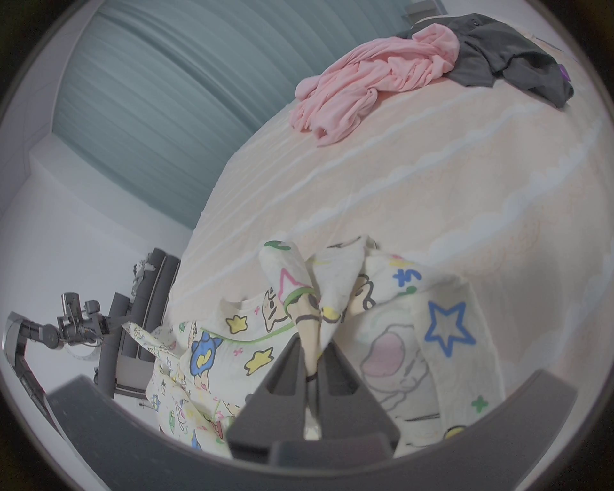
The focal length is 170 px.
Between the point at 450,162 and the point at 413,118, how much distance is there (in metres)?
0.095

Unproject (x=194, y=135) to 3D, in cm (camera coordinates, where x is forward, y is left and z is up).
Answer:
(114.1, 101.9, 99.9)

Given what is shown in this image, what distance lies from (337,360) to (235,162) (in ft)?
3.084

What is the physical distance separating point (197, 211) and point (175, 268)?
2.459 ft

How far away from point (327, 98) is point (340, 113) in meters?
0.061

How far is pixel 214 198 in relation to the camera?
640 mm

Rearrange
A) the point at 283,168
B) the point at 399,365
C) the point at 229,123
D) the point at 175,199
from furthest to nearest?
the point at 175,199 → the point at 229,123 → the point at 283,168 → the point at 399,365

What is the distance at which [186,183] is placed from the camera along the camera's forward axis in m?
1.508

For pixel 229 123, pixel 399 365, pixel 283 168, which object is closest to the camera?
pixel 399 365

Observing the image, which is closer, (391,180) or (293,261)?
(293,261)

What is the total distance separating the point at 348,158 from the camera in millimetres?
179

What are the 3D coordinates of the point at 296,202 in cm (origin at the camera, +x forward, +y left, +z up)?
(20.0, 1.2, 5.3)

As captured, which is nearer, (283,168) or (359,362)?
(359,362)

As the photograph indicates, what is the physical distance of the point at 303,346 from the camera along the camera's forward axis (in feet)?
0.221

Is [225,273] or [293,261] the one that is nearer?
[293,261]

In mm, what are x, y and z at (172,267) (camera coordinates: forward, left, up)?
(1569, 1536, -247)

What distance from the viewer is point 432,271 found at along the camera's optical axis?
7.6 cm

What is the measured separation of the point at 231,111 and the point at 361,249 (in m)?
1.598

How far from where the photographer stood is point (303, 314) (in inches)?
2.86

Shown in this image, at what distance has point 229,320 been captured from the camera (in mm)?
145

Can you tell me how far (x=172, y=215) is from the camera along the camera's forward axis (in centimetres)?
174.1

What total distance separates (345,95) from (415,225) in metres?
0.220

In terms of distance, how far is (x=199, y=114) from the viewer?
1005 mm
